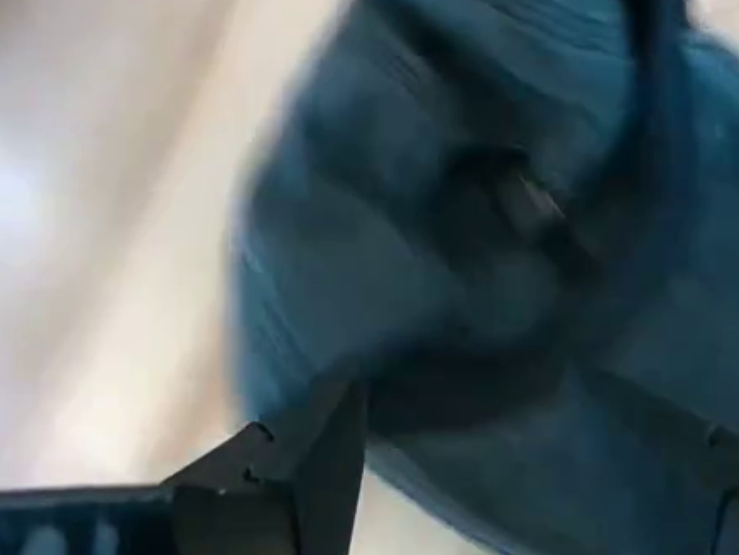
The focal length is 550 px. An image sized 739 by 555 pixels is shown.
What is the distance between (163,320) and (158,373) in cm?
2.2

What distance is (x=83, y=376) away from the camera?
9.54 inches

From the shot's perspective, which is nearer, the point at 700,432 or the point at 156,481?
the point at 700,432

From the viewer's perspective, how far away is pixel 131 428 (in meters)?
0.237

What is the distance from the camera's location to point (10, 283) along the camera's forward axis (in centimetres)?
25.2

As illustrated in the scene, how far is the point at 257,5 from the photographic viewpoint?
24.1cm

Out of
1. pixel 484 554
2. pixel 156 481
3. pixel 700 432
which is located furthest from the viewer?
pixel 156 481

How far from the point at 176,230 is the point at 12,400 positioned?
0.102 metres

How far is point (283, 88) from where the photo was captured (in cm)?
23.6

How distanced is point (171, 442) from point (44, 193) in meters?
0.122

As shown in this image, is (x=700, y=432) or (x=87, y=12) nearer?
(x=700, y=432)

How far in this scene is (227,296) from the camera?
0.766 feet

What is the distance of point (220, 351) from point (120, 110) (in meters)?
0.114

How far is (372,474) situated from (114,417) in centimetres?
11.2

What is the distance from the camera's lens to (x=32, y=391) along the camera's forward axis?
0.807ft

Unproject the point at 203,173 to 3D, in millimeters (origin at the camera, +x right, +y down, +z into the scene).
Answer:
(-69, -44, 240)

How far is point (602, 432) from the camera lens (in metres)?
0.084

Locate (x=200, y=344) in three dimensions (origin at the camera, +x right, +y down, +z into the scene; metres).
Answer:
(-0.069, 0.028, 0.234)

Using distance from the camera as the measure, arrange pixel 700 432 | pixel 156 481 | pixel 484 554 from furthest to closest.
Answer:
1. pixel 156 481
2. pixel 484 554
3. pixel 700 432

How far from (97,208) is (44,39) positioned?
0.268 feet

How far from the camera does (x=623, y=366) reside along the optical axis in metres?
0.180

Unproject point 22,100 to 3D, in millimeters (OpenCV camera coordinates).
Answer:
(-153, -78, 257)
